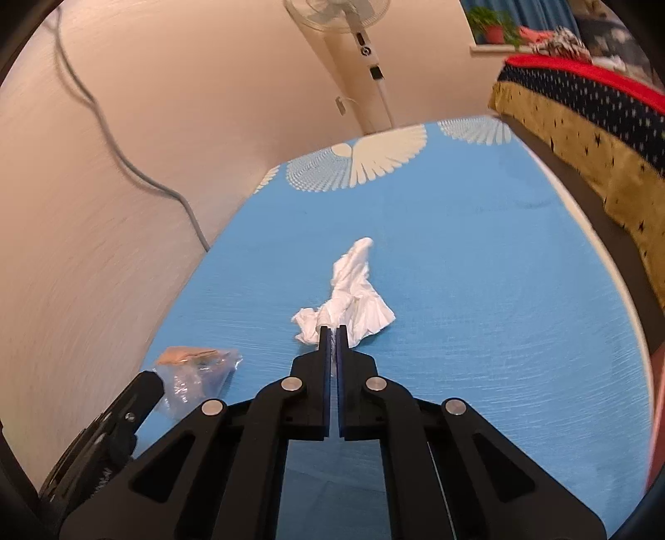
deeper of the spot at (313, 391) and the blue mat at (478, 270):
the blue mat at (478, 270)
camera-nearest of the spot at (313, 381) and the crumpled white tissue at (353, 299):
the spot at (313, 381)
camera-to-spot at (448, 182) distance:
9.8 inches
